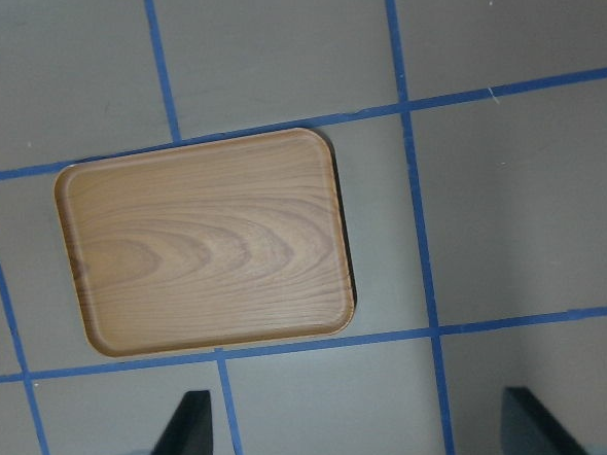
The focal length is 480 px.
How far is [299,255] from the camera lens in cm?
51.5

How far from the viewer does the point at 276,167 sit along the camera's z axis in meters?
0.504

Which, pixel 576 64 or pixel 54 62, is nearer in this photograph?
pixel 576 64

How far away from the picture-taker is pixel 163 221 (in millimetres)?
531

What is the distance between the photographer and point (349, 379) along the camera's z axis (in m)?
0.531

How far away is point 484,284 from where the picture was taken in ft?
1.622

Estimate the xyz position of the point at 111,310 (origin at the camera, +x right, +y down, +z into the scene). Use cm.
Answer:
(-22.1, 9.6, 55.6)

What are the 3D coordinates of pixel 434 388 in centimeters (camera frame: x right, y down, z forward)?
(14.4, 17.7, 51.9)

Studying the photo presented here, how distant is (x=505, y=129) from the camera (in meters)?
0.468

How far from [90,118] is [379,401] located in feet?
1.465

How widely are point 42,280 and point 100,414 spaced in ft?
0.575

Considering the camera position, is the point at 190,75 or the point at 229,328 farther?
the point at 229,328

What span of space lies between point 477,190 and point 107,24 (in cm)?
42.5

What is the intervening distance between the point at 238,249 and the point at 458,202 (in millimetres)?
239

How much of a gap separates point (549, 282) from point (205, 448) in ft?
1.464

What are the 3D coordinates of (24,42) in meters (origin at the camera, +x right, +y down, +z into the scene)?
(-0.303, -0.201, 0.524)

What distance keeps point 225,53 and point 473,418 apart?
474mm

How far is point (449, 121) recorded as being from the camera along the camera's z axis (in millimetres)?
475

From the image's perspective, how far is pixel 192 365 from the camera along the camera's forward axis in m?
0.555

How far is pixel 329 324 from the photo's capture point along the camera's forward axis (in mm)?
521

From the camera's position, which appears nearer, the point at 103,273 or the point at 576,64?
the point at 576,64
